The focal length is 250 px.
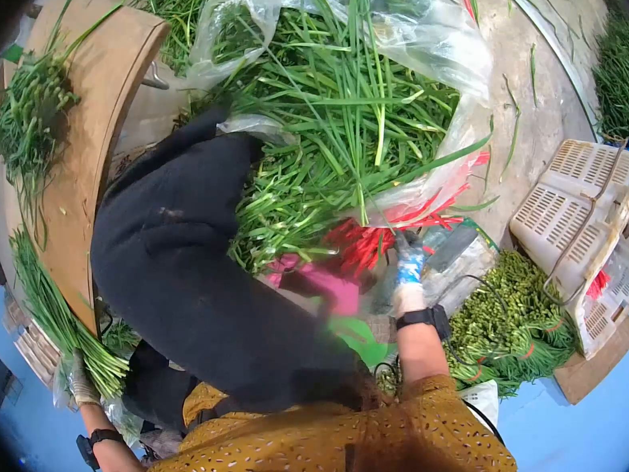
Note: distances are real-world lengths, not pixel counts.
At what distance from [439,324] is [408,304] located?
74 millimetres

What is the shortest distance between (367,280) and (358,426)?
53.8 cm

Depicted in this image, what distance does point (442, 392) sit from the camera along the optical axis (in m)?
0.209

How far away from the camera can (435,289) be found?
681mm

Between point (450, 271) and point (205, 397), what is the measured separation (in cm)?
68.9

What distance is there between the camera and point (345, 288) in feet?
2.077

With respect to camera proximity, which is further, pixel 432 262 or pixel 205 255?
pixel 432 262

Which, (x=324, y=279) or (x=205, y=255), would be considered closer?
(x=205, y=255)

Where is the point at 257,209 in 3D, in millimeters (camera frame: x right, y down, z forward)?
(-90, -41, 380)

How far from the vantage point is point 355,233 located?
615mm

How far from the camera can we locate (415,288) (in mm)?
421

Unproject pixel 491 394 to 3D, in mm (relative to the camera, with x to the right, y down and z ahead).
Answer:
(550, 506, 506)

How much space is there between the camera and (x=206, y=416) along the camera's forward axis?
0.828ft

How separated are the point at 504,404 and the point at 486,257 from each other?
0.722m

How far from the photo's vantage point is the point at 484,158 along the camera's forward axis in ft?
1.638

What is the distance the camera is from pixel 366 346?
43.6 centimetres

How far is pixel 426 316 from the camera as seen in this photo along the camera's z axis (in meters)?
0.379

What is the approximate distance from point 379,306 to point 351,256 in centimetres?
20.3

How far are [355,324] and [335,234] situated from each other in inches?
9.49

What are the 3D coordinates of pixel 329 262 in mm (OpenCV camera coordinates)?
(38, 67, 621)
